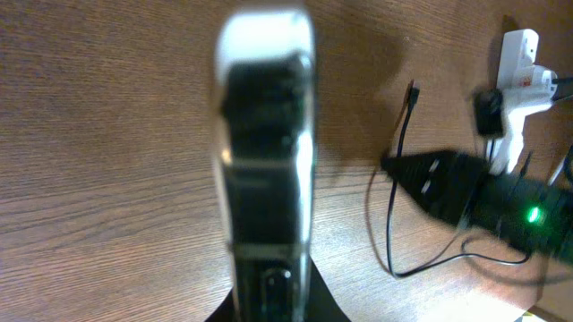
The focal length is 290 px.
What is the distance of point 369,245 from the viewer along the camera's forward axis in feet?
1.13

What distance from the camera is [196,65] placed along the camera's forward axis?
0.21m

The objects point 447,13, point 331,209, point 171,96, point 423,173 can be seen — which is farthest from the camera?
point 447,13

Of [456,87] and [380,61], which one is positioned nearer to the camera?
[380,61]

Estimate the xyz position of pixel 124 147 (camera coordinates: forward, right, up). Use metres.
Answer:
(0.194, -0.109, 0.010)

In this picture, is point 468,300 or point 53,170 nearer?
point 53,170

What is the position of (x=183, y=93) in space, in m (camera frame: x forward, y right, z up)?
(0.208, -0.074, 0.049)

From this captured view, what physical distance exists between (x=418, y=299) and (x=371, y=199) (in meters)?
0.21

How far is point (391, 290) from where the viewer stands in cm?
38.2

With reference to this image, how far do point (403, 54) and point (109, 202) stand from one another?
0.32 m

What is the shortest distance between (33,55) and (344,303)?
0.35m

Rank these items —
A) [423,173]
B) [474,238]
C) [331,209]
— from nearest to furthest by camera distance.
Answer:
[423,173]
[331,209]
[474,238]

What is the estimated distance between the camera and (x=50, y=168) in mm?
175

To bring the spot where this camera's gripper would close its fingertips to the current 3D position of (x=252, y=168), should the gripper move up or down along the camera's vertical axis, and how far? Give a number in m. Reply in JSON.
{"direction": "up", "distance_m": 0.033}

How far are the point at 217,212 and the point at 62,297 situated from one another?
11.3 cm

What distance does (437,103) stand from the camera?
372mm

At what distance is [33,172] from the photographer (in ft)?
0.56

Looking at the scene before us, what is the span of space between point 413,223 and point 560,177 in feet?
1.83

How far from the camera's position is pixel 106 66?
0.596ft

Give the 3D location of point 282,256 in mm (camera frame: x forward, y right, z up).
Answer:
(55, -1, -18)

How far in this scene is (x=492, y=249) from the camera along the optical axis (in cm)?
53.5

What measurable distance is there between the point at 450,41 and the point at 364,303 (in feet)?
1.14

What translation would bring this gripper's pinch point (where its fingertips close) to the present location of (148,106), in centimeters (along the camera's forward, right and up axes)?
(10.2, -9.4, 7.1)

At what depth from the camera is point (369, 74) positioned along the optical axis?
0.30 metres

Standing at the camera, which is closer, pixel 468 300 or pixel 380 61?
pixel 380 61

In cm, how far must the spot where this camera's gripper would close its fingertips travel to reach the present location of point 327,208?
20.8

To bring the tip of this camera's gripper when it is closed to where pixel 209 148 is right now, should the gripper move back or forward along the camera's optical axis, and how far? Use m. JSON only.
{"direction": "forward", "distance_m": 0.129}
